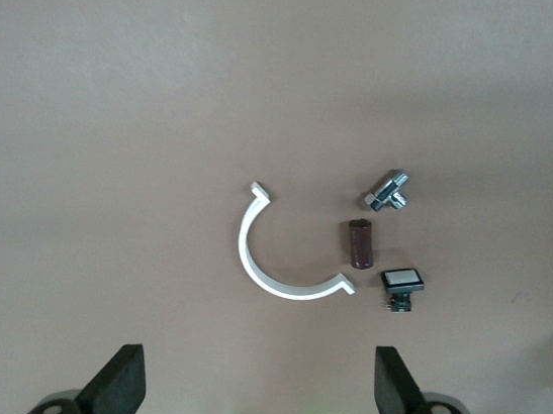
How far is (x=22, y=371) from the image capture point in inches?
23.72

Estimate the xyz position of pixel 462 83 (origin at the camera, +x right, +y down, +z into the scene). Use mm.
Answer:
(219, -146, 460)

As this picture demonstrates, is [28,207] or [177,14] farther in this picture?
[28,207]

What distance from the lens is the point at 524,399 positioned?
612 millimetres

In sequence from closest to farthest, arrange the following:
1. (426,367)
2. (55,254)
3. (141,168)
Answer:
(141,168) → (55,254) → (426,367)

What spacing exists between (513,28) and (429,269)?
1.016ft

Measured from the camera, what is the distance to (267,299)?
557 millimetres

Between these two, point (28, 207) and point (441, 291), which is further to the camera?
point (441, 291)

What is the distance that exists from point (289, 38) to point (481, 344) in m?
0.515

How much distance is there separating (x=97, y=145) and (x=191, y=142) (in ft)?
0.384

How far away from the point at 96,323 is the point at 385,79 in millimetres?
520

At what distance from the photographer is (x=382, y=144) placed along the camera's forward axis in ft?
1.589

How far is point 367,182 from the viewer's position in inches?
19.68

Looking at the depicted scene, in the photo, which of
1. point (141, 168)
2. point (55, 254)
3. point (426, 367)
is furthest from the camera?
point (426, 367)

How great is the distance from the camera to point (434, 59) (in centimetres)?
45.2

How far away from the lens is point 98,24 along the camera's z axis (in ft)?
1.461

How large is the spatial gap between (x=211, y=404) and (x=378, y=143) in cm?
47.9

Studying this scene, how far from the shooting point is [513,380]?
600 millimetres

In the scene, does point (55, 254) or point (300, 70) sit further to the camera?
point (55, 254)

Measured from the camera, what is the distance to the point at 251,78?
461mm

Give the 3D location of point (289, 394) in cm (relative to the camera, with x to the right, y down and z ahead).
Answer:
(2.1, 29.9, 61.2)

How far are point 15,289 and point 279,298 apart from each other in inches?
14.79

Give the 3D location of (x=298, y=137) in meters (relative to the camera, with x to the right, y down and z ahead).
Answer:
(0.027, -0.084, 0.483)
